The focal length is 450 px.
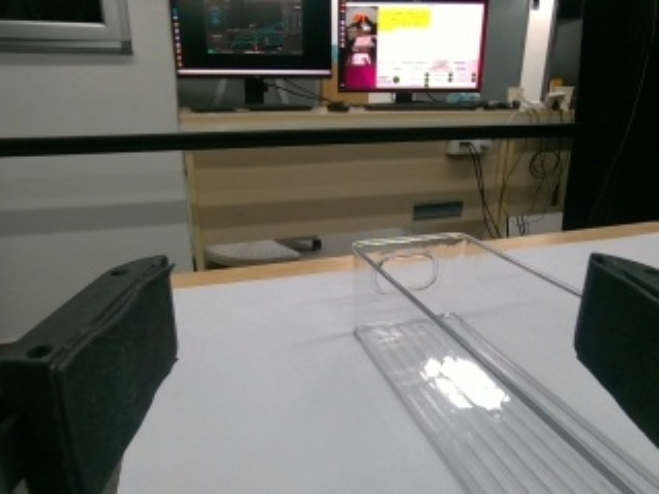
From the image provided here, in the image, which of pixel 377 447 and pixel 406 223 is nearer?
pixel 377 447

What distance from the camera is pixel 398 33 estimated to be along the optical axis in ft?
5.95

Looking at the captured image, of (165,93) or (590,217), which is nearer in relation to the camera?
(165,93)

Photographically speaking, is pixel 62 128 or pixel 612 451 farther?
pixel 62 128

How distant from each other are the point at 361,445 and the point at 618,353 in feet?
0.61

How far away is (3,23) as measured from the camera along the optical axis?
112.2cm

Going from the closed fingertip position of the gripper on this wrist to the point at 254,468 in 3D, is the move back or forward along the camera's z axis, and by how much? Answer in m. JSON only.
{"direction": "forward", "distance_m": 0.118}

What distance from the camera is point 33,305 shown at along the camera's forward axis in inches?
54.26

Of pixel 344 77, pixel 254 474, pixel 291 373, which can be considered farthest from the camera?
pixel 344 77

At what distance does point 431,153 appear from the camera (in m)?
1.65

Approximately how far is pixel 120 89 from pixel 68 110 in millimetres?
152

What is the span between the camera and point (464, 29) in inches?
72.14

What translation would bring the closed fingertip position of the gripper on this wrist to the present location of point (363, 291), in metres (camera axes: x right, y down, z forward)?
(0.016, 0.027, 0.223)

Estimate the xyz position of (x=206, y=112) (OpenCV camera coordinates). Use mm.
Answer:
(-418, -460, 1512)

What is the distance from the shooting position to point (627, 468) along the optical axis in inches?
9.04

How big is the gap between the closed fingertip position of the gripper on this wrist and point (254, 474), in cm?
16.6

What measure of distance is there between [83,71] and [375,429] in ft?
4.36

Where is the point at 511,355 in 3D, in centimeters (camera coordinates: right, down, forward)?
(13.4, 7.9, 32.8)

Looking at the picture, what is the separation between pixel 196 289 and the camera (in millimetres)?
442

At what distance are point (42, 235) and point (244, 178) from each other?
63.0 cm

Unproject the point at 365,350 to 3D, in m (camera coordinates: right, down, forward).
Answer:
(0.027, 0.077, 0.333)

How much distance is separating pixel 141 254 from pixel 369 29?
1.24 m

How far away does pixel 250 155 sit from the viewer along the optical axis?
1461mm

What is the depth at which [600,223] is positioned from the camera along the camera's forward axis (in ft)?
5.05

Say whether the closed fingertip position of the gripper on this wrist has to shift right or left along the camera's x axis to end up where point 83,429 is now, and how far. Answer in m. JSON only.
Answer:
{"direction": "left", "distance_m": 0.044}

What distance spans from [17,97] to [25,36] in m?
0.16

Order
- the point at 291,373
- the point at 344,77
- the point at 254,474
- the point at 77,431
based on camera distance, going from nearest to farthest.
the point at 77,431
the point at 254,474
the point at 291,373
the point at 344,77
